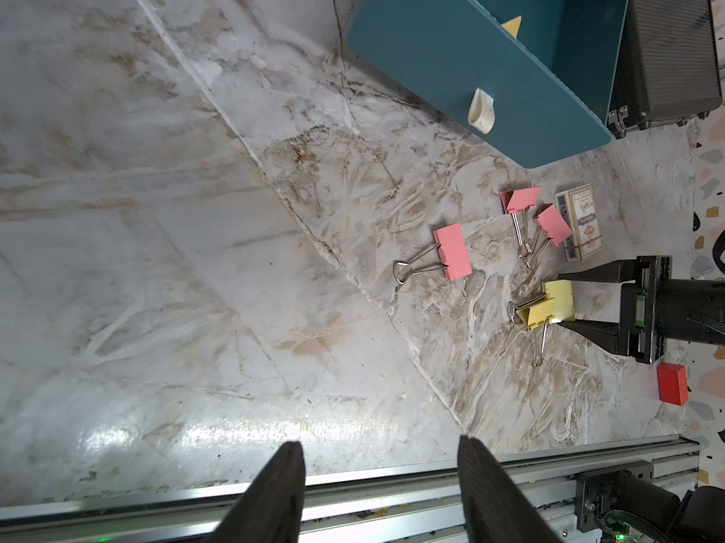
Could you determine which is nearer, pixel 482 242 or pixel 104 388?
pixel 104 388

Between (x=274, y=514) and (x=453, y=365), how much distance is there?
0.270 m

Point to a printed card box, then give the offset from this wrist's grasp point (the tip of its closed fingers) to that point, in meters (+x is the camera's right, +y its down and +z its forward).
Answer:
(581, 220), offset (0.282, -0.116, 0.290)

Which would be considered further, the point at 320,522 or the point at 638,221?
the point at 638,221

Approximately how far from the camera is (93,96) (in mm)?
207

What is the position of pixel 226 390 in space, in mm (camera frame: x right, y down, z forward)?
(-98, 82, 227)

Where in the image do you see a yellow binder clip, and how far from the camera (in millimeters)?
[560, 298], 361 millimeters

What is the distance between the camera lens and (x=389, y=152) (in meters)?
0.291

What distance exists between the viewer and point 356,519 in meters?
0.262

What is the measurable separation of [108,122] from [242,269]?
0.378 feet

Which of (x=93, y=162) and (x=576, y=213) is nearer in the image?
(x=93, y=162)

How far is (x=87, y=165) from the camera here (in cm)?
20.3

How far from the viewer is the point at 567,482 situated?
0.376 m

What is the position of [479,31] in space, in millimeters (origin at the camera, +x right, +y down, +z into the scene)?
(63, -120, 163)

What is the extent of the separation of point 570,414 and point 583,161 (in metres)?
0.332

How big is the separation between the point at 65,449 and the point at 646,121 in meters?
0.659

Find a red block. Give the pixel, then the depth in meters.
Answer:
(673, 383), 0.469 meters

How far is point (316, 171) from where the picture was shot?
0.860 ft

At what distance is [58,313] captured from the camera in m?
0.194

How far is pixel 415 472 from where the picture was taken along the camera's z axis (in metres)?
0.288
